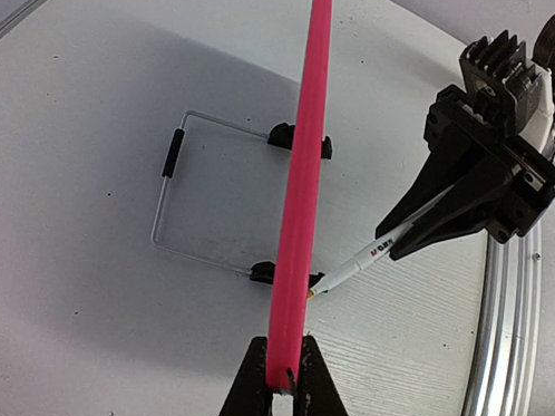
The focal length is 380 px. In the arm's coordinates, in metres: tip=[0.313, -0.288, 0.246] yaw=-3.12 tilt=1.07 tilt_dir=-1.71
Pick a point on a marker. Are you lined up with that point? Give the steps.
Marker: at (375, 251)
Going straight down, the gripper lands at: (211, 370)
Offset right in the image ~ 0.074 m
Offset up in the image ~ 0.062 m
Image right, in the arm's axes = (cos(yaw), sin(yaw)) = (cos(-3.12), sin(-3.12)) = (-1.000, -0.022)
Image up, in the arm's axes = (-sin(yaw), cos(yaw)) = (0.022, -1.000)
Move = offset right * image right + offset up * image up = 0.074 * (-1.000, -0.022) + 0.062 * (0.022, -1.000) = (-0.073, -0.064) m
New position = tip + move = (0.313, -0.288) + (-0.073, -0.064) = (0.240, -0.352) m
Length of the move = sqrt((-0.073)**2 + (-0.064)**2) = 0.097 m
Lined up (within 0.02 m)? 0.097 >= 0.02, so no
